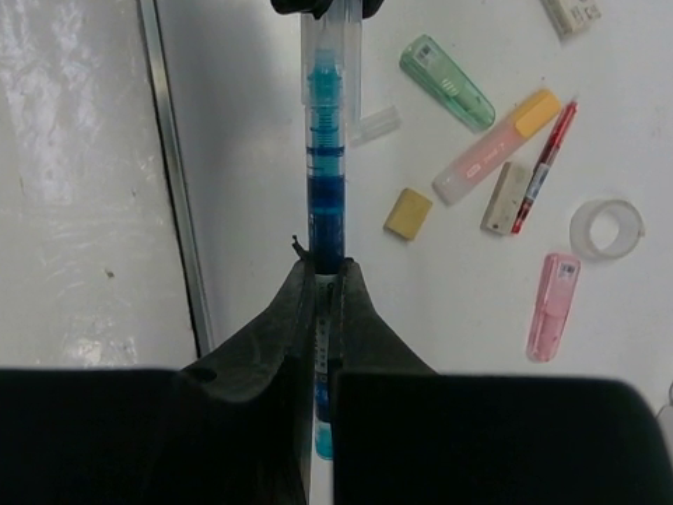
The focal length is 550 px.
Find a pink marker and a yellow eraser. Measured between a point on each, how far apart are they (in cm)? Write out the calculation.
Pink marker: at (554, 307), depth ~ 42.3 cm
Yellow eraser: at (407, 214), depth ~ 39.4 cm
Offset across the image ~ 13.7 cm
Depth offset = 42.3 - 39.4 = 2.9 cm
Distance = sqrt(offset across the image**2 + depth offset**2) = sqrt(13.7**2 + 2.9**2) = 14.0 cm
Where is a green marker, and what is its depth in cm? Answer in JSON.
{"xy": [448, 81], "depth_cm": 39.9}
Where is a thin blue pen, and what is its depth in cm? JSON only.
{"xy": [326, 181], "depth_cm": 13.7}
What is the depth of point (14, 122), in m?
0.34
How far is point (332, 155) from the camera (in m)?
0.14
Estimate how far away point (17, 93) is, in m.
0.34
